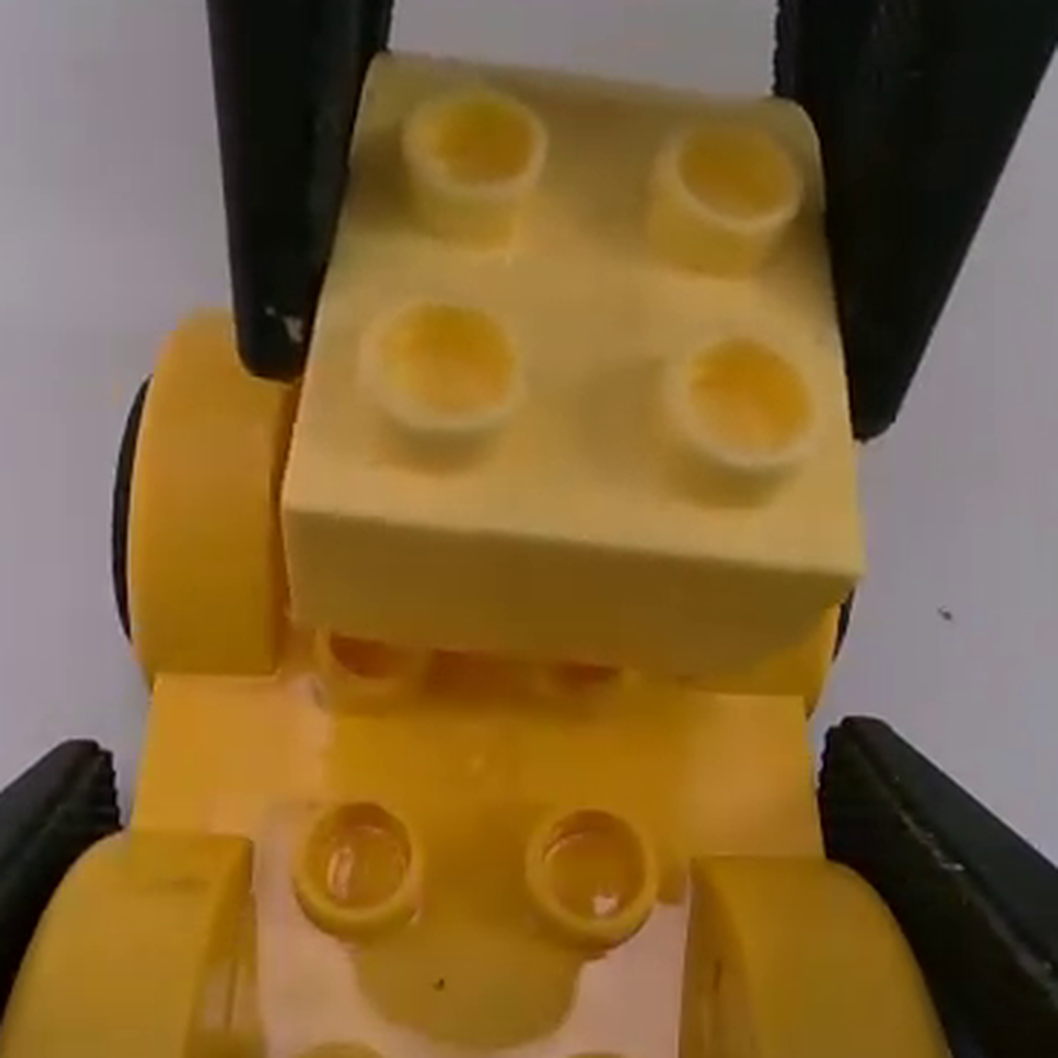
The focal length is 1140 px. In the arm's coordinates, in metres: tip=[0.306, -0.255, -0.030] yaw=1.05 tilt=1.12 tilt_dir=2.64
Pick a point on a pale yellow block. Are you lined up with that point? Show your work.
Pale yellow block: at (578, 468)
Where the gripper would land if lowered straight down: (462, 798)
Offset right in the picture ~ 0.009 m
Offset up in the picture ~ 0.006 m
Picture right, in the arm's axes = (cos(yaw), sin(yaw)) = (cos(1.05), sin(1.05)) = (0.498, 0.867)
Picture up, in the arm's axes = (-sin(yaw), cos(yaw)) = (-0.867, 0.498)
Move = offset right * picture right + offset up * picture up = 0.009 * (0.498, 0.867) + 0.006 * (-0.867, 0.498) = (-0.001, 0.011) m
Goal = tip + move = (0.306, -0.255) + (-0.001, 0.011) = (0.305, -0.244) m
Length of the move = sqrt((-0.001)**2 + 0.011**2) = 0.011 m
Lined up (within 0.02 m)? 0.011 < 0.02, so yes
